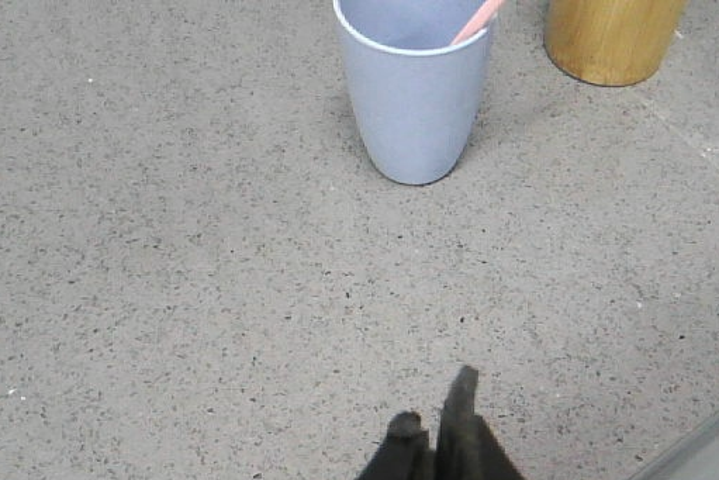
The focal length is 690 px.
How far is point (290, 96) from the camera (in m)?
0.440
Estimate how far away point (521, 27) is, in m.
0.482
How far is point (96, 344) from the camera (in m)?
0.345
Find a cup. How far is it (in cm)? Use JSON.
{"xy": [414, 85], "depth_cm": 32.2}
